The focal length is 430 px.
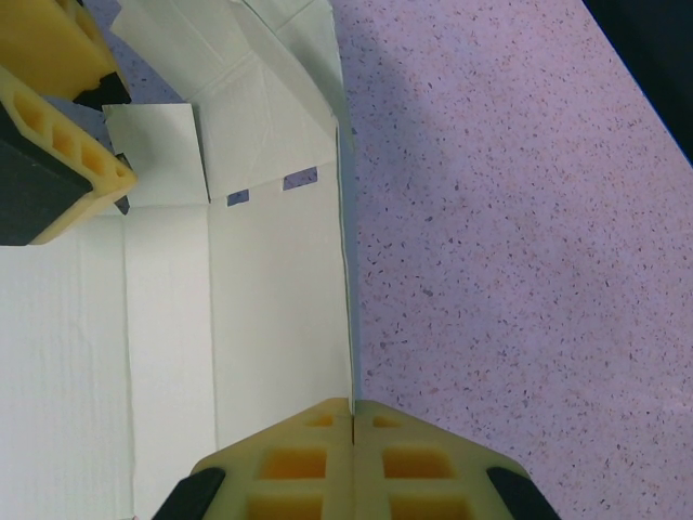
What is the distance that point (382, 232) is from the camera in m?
0.257

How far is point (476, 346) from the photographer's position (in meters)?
0.271

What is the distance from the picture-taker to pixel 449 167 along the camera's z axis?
0.281 meters

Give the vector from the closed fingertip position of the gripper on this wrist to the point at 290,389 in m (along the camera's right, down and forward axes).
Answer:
(-0.020, 0.007, 0.047)

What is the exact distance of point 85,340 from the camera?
0.615 feet

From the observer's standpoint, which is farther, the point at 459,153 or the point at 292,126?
the point at 459,153

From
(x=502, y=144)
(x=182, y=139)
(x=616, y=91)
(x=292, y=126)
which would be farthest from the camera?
(x=616, y=91)

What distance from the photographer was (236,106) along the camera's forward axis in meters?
0.157

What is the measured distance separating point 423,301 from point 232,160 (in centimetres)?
14.6

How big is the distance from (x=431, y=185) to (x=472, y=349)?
108 millimetres

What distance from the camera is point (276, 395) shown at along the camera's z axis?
148 millimetres

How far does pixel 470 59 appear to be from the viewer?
300mm

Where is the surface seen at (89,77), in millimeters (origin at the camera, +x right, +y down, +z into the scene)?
(-105, -76, 170)

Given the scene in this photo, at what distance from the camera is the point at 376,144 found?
264mm

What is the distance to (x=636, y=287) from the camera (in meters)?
0.330

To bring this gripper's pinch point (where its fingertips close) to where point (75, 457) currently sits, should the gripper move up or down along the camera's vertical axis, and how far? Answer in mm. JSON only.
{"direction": "down", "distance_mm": 49}

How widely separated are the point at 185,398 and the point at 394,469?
5.90 inches

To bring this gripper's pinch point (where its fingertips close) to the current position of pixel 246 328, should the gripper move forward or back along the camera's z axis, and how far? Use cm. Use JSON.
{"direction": "forward", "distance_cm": 7.6}

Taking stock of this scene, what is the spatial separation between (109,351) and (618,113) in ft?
1.328

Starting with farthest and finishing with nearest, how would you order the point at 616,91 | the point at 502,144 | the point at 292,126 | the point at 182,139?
the point at 616,91
the point at 502,144
the point at 182,139
the point at 292,126

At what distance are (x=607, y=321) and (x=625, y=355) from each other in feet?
0.100

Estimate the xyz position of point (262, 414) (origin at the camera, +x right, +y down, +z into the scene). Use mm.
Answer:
(-32, 56, 158)

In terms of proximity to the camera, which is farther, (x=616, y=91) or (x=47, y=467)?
(x=616, y=91)

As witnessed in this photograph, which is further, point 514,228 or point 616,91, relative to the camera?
point 616,91

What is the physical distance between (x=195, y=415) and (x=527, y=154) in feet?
0.903

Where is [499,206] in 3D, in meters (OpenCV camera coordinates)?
(0.105, -0.040, 0.292)

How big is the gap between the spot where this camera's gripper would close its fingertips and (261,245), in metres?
0.084
